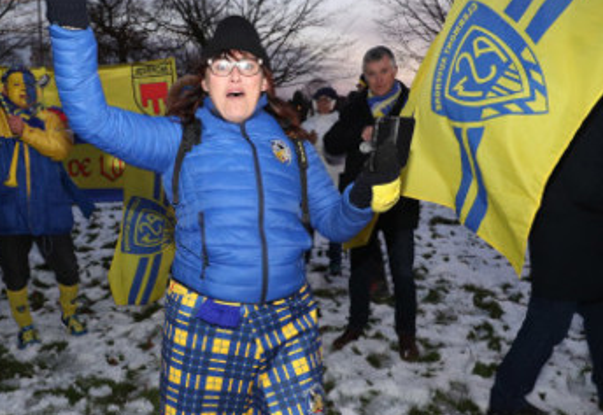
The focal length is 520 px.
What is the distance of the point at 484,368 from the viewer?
4210mm

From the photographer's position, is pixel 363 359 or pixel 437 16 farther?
pixel 437 16

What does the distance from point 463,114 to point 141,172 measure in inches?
117

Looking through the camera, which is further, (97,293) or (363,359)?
(97,293)

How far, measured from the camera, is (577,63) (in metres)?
2.30

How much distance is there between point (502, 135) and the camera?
244cm

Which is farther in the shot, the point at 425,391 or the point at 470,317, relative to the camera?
the point at 470,317

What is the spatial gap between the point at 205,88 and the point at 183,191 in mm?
424

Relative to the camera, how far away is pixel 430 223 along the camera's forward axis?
927 cm

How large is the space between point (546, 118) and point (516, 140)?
148mm

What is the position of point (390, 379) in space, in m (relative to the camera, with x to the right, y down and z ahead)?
(0.71, 1.40, 4.07)

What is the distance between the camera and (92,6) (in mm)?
26286

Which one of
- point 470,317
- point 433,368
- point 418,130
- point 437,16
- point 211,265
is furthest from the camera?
point 437,16

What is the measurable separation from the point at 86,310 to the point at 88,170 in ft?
6.52

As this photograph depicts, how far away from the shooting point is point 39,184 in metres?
4.53

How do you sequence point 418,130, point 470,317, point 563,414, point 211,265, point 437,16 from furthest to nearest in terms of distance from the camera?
point 437,16, point 470,317, point 563,414, point 418,130, point 211,265

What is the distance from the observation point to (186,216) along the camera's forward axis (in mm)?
1959

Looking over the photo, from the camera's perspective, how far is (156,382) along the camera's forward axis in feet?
13.4

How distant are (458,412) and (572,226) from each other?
1.57 meters

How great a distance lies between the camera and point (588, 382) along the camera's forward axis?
3928 mm

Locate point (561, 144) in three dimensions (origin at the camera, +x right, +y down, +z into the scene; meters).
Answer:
(1.12, -0.26, 2.28)

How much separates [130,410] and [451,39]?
3.29 meters

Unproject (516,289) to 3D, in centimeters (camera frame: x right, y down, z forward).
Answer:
(253, 99, 609)
